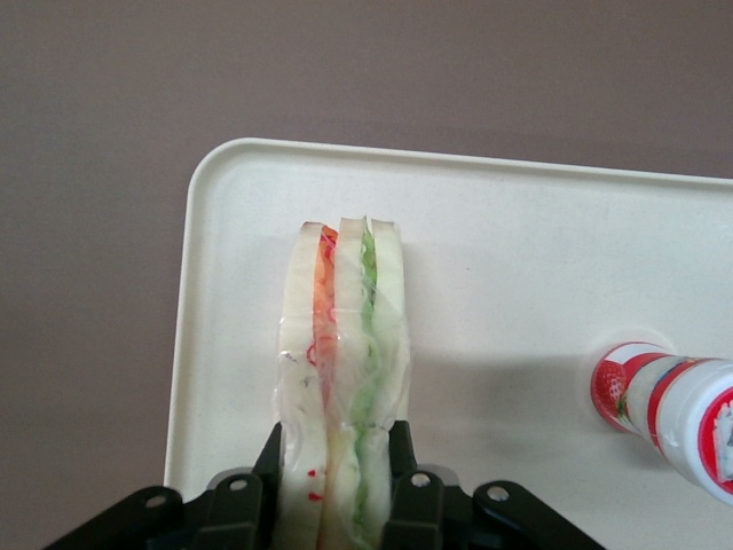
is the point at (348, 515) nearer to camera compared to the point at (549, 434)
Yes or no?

yes

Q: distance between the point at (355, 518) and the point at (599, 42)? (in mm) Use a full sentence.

From the point at (355, 518) to the point at (599, 42) it is 264 mm.

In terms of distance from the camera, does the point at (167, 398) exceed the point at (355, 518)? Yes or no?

yes

